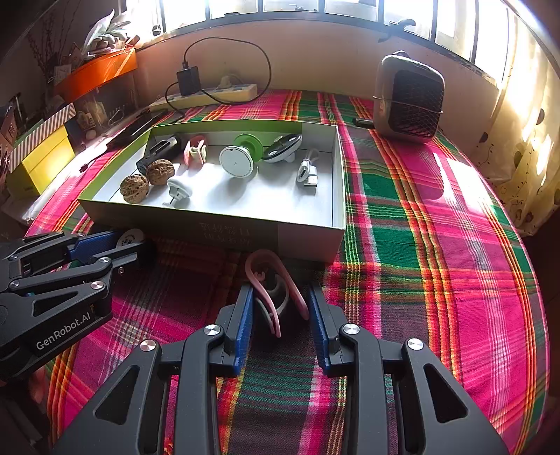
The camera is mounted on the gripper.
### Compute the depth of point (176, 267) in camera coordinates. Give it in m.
About 0.141 meters from the camera.

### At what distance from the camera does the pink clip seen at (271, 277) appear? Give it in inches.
Maybe 5.2 inches.

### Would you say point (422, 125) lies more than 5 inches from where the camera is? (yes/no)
yes

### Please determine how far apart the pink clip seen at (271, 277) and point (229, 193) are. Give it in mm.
Roughly 94 millimeters in a straight line.

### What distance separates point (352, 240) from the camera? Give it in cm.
15.5 centimeters.

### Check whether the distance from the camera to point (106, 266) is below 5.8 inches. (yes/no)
yes

